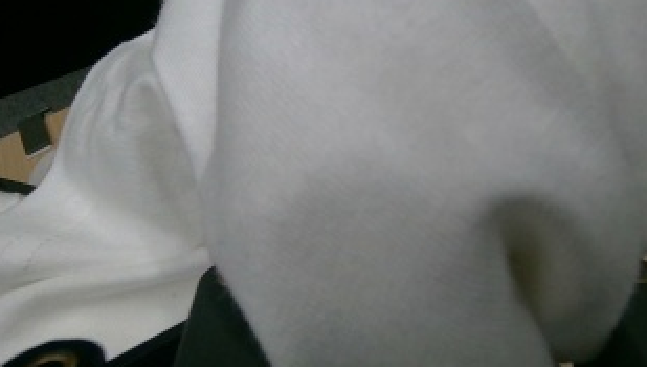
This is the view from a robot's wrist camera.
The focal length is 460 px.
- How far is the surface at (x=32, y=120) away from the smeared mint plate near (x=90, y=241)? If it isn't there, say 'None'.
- None
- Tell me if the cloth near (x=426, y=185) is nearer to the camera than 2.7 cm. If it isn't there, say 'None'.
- no
